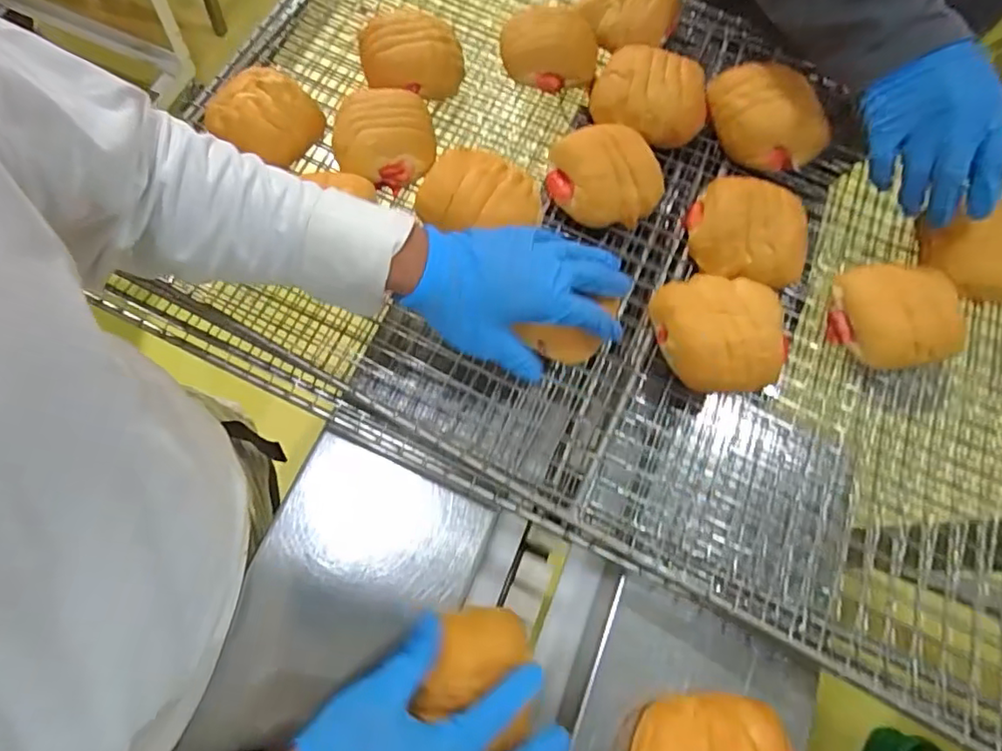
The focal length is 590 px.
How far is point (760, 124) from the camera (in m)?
0.512
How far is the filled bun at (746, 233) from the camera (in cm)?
50.4
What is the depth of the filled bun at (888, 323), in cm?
48.2
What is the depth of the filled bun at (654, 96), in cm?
56.2
